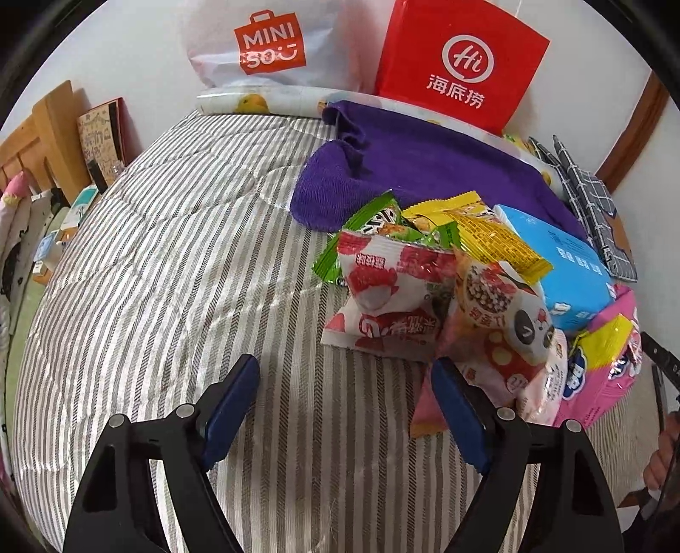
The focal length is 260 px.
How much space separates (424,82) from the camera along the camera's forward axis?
0.291 metres

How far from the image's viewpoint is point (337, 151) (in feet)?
0.586

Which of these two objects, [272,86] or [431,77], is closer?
[272,86]

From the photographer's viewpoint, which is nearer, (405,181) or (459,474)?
(459,474)

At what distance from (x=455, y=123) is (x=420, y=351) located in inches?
13.52

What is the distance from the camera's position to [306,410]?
0.116m

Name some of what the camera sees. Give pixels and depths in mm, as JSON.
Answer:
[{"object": "purple towel", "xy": [407, 169], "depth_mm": 254}]

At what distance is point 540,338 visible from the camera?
9.1 centimetres

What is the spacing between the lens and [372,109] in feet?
0.915

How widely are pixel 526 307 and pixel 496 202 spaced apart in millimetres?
228

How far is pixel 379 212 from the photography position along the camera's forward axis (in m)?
0.149

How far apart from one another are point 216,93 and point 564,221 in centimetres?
51.0

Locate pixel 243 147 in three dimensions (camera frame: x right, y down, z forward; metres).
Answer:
(-0.110, -0.153, 0.236)

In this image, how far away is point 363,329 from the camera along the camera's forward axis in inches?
4.96

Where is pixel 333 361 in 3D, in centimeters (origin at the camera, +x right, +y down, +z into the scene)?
(-0.6, 3.7, 13.2)

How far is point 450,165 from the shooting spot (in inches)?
11.36

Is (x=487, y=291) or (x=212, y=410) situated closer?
(x=212, y=410)

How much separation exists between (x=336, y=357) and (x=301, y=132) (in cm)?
27.5
